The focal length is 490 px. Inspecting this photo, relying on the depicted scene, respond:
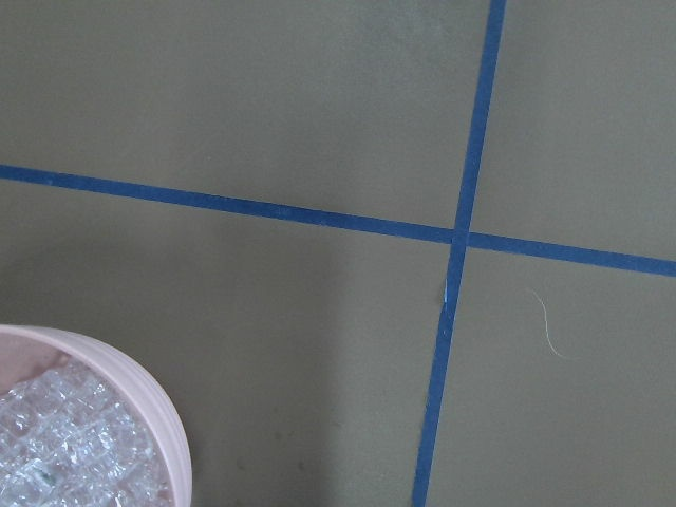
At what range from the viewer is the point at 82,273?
1.137 feet

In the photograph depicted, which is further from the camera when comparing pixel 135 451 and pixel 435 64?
pixel 435 64

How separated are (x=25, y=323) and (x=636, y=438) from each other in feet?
1.415

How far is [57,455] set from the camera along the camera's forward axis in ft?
0.956

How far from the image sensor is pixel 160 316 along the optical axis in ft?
1.128

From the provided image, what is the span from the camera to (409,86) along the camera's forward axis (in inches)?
13.01

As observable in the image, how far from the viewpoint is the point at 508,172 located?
0.328m

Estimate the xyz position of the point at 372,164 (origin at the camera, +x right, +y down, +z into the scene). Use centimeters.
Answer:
(2.3, -6.0, 33.3)

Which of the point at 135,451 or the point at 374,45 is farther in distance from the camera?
the point at 374,45

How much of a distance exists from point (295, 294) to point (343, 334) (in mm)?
43

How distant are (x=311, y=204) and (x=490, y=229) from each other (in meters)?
0.123

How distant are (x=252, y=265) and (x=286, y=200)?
0.051 metres

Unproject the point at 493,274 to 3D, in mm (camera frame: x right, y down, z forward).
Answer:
(104, 15, 330)

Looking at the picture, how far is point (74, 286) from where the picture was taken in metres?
0.347

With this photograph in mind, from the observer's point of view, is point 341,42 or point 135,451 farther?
point 341,42

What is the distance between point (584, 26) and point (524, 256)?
157 millimetres

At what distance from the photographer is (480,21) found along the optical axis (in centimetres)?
32.7

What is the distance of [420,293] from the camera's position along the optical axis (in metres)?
0.333

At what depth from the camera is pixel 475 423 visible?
33.3 centimetres

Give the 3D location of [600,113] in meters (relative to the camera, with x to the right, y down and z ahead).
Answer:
(0.173, -0.092, 0.323)

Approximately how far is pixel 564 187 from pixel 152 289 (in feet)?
0.953
